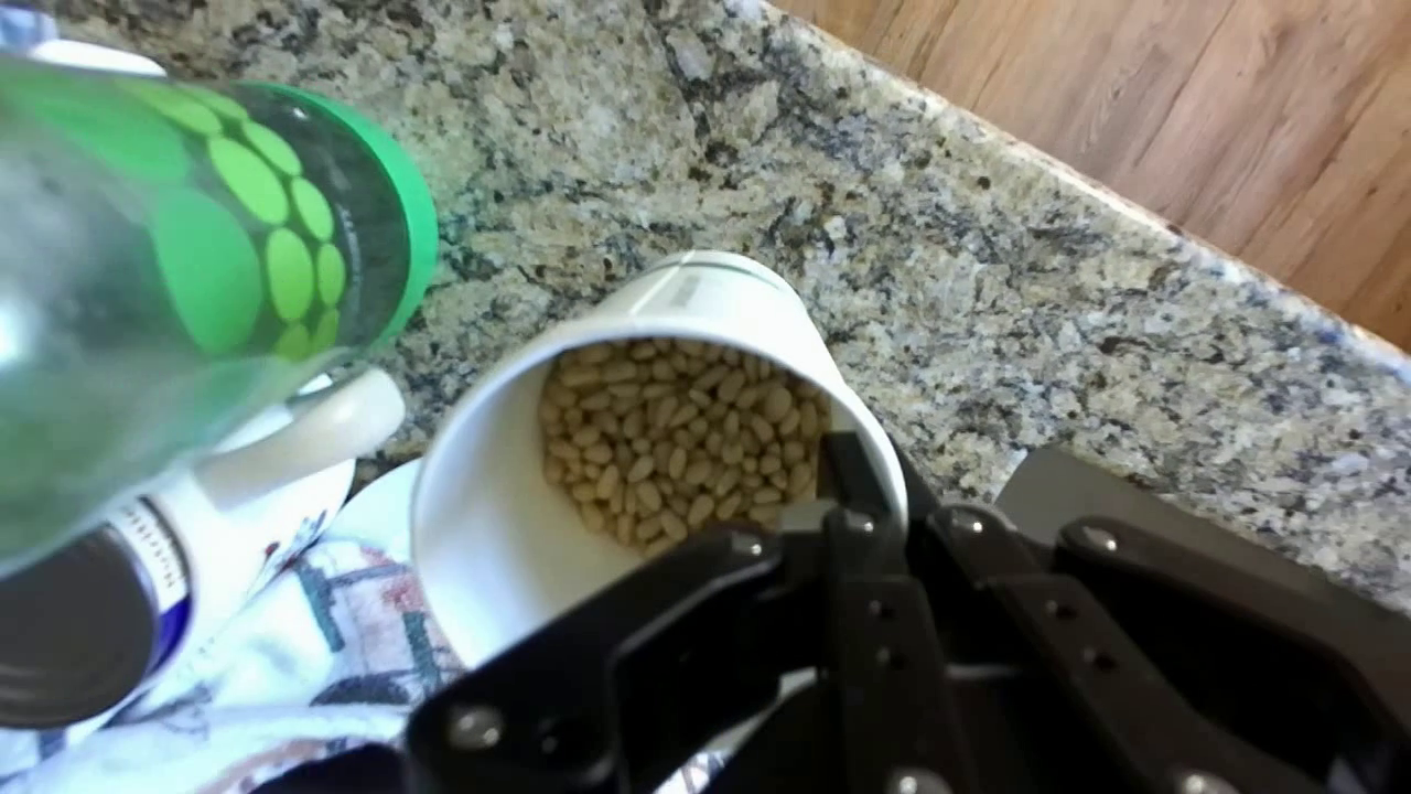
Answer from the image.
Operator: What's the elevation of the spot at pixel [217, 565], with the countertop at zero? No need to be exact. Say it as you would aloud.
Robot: ninety-four millimetres
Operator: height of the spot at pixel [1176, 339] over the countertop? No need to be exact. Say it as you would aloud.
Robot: zero millimetres
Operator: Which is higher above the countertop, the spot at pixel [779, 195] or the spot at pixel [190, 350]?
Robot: the spot at pixel [190, 350]
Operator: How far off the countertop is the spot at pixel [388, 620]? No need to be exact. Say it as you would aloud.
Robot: thirty-six millimetres
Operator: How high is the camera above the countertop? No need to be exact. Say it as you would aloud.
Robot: three hundred two millimetres
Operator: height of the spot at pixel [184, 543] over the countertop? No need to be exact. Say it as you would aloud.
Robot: one hundred three millimetres
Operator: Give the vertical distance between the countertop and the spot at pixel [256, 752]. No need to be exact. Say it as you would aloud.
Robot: seventy-eight millimetres
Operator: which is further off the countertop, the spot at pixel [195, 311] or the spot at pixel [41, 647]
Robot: the spot at pixel [195, 311]
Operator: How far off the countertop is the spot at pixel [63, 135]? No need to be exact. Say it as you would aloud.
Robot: one hundred sixty-six millimetres
